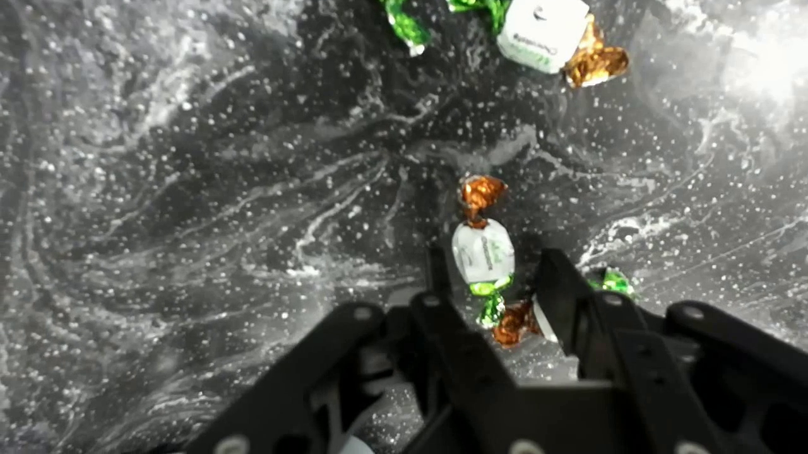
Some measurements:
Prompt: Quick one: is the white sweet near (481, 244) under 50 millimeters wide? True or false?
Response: True

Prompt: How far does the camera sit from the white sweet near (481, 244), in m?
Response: 0.164 meters

